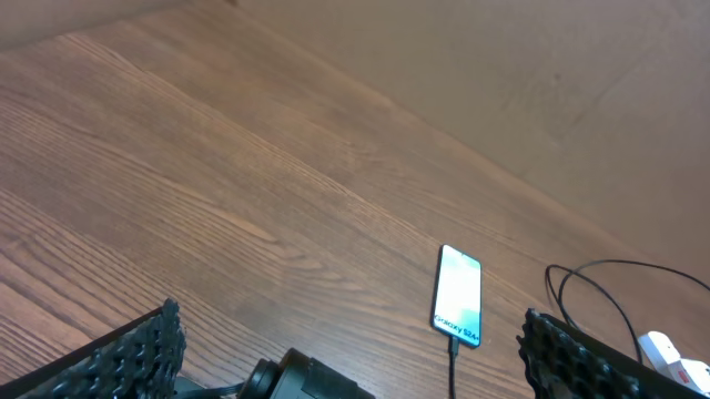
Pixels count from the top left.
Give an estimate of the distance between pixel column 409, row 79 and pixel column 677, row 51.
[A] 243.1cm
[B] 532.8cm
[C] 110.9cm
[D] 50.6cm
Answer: D
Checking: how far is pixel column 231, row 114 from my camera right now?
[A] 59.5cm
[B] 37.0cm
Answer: A
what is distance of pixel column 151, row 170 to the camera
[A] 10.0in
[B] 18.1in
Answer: B
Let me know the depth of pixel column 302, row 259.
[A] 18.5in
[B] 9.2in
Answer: A
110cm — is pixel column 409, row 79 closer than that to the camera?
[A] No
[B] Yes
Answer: B
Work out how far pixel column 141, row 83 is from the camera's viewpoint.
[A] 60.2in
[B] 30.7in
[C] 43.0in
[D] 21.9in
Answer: D
